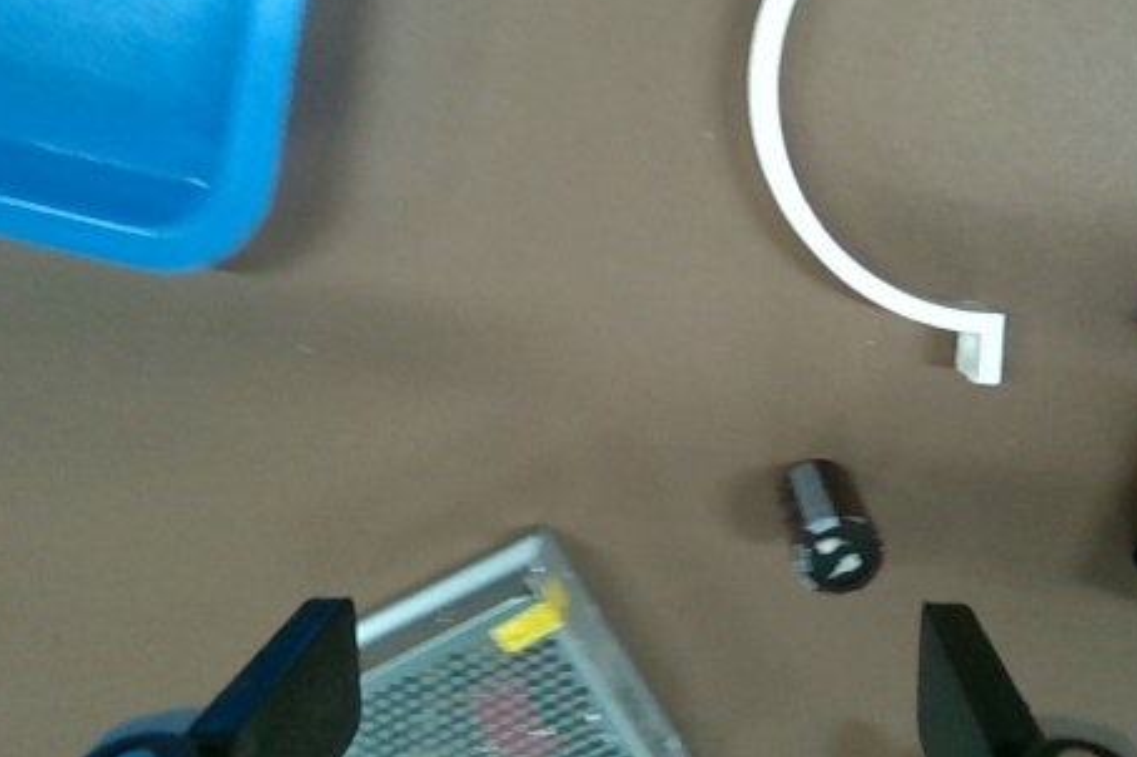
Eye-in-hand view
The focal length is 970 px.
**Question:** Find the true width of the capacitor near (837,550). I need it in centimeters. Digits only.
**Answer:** 2.5

